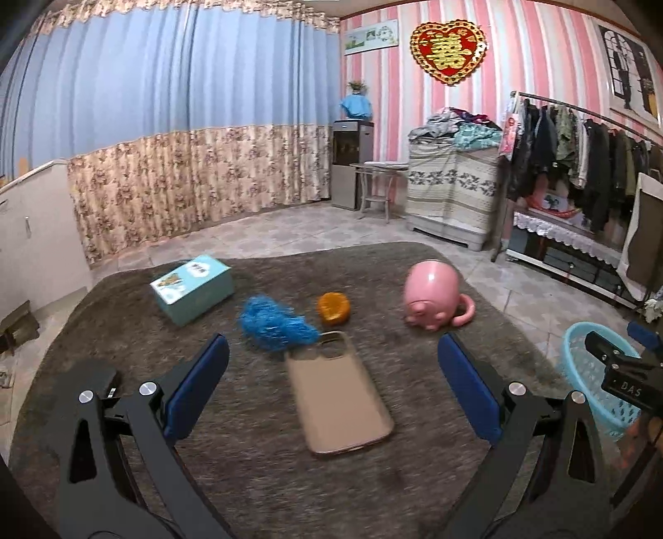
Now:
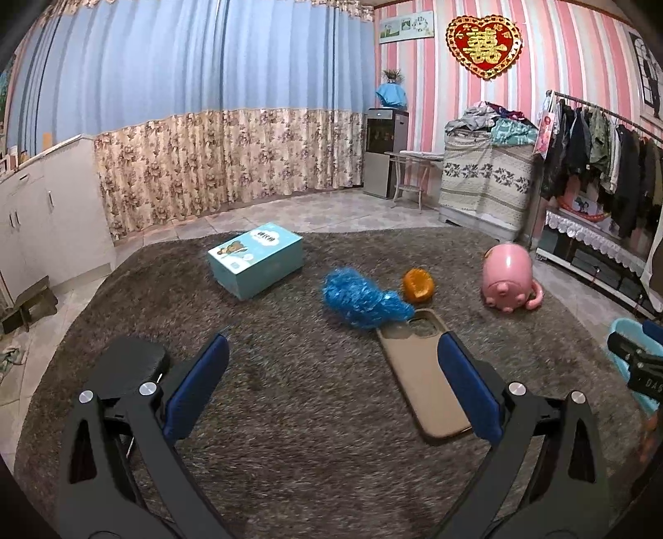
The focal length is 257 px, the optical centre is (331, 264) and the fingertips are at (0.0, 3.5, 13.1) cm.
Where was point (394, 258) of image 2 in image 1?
[319, 280]
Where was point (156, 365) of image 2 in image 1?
[109, 381]
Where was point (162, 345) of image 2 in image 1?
[114, 366]
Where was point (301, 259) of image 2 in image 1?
[233, 286]
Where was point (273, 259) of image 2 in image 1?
[203, 289]
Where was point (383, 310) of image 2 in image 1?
[289, 335]
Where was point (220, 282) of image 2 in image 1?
[163, 310]
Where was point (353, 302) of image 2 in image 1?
[259, 328]
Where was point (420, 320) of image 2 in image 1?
[332, 341]
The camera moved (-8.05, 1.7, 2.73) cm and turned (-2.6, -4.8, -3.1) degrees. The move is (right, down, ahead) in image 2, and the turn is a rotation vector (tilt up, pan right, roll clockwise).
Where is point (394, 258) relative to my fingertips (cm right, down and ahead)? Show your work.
In image 1: (319, 280)
Lens distortion: small
Corrected for the turn = (319, 280) rotated by (2.6, 4.8, 3.1) degrees = (340, 268)
Shift in x = 340 - 394 = -54 px
Pixels from centre = 340 - 331 = 9 px
Depth = (focal length * move right - pixels from centre * move ahead) / shift = (257 * (-8.05) - 9 * 2.73) / (-54) = (-2068.85 - 24.57) / (-54) = -2093.42 / (-54) = 38.8 cm
Right of the camera ~ 9.7 cm
Down from the camera ~ -0.9 cm
Offset = (right, down, depth) - fingertips = (9.7, -0.9, 38.8) - (0.0, 3.5, 13.1) = (9.7, -4.4, 25.7) cm
Between the fingers? no
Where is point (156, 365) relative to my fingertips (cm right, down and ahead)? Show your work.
In image 1: (109, 381)
Lens distortion: too large to triangulate
Estimated depth ~ 18.4 cm
Right of the camera ~ -16.4 cm
Down from the camera ~ 9.4 cm
Offset = (right, down, depth) - fingertips = (-16.4, 9.4, 18.4) - (0.0, 3.5, 13.1) = (-16.4, 5.9, 5.3) cm
Between the fingers? no
